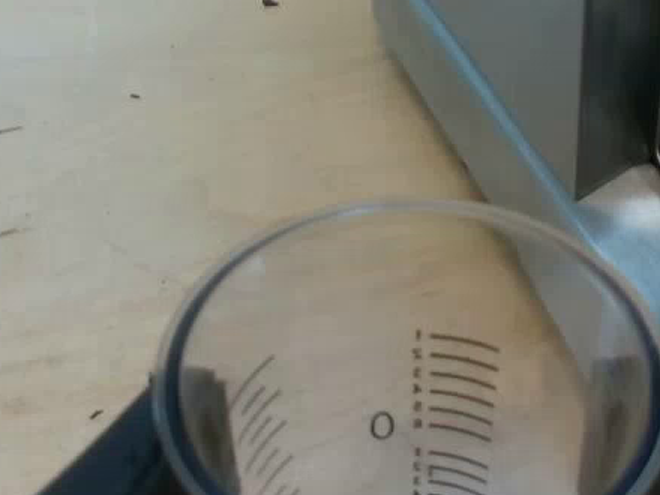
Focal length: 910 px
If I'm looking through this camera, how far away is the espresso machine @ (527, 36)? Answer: About 20.9cm.
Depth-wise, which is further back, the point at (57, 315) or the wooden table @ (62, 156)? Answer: The wooden table @ (62, 156).
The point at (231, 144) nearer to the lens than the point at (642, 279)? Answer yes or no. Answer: No.
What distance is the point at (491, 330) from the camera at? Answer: About 11.8cm.
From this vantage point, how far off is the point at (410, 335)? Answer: About 12.3cm.
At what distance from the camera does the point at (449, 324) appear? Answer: About 12.0cm.
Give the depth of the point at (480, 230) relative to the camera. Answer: About 11.2cm.
